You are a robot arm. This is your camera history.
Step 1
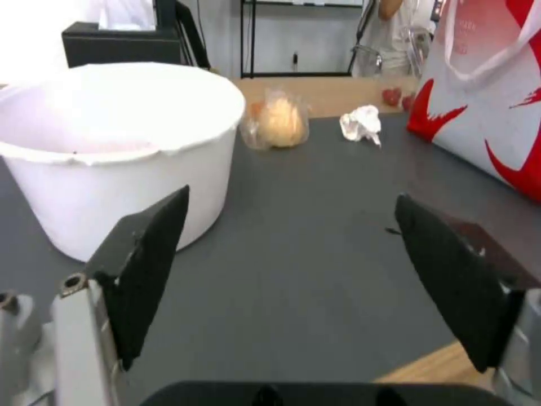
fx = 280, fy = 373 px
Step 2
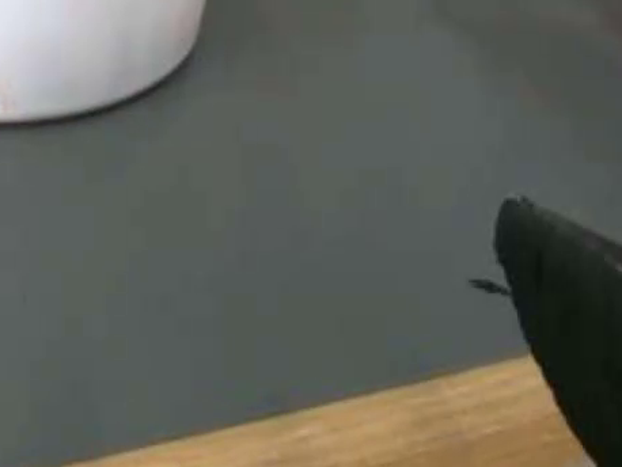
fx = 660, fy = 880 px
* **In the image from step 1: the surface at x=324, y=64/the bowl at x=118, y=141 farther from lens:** surface at x=324, y=64
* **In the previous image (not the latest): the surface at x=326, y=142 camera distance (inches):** 18.7
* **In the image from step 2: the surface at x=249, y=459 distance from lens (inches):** 6.9
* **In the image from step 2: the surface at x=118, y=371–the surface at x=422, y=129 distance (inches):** 6.9
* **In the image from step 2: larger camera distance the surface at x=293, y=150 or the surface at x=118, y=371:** surface at x=293, y=150
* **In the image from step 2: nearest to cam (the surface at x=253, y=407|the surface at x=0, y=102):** surface at x=253, y=407
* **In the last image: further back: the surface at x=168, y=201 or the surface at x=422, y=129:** surface at x=422, y=129
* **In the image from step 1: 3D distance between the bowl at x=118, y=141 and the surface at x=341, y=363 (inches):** 13.2
